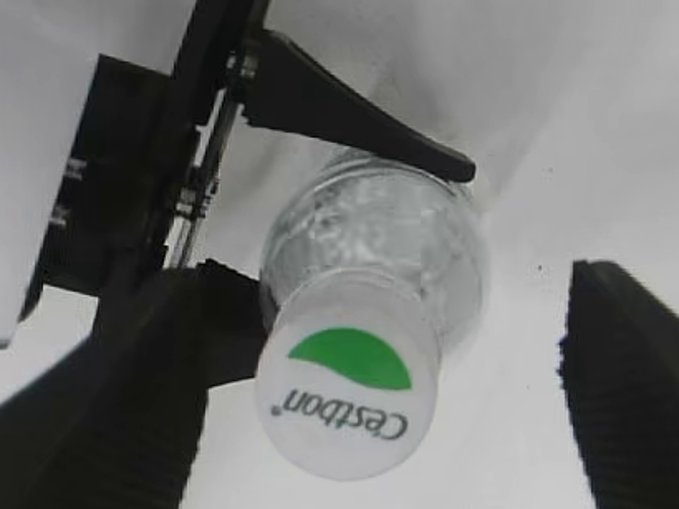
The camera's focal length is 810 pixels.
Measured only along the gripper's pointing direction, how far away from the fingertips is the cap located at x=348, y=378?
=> 7 millimetres
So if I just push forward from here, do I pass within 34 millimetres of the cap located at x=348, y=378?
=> Yes
